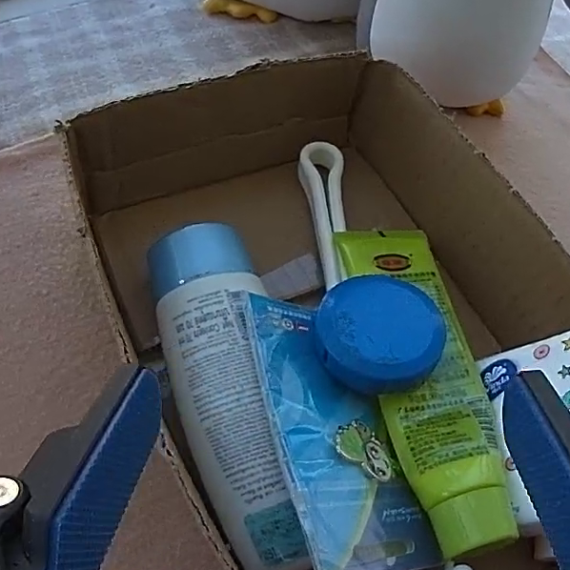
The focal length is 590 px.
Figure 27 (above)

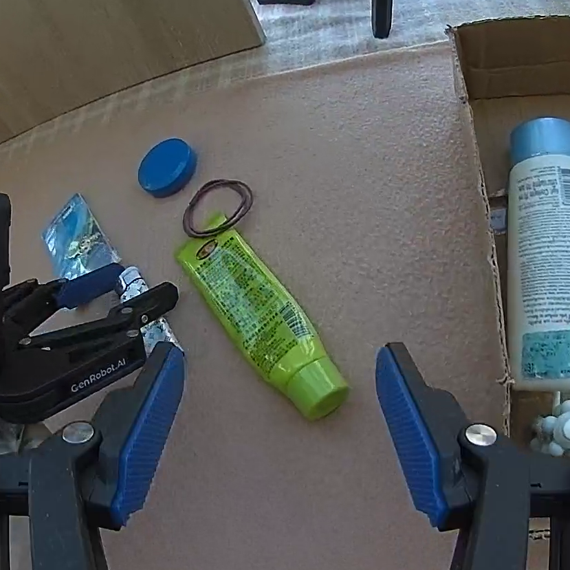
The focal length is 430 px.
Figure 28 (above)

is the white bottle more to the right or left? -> right
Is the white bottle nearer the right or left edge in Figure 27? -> left
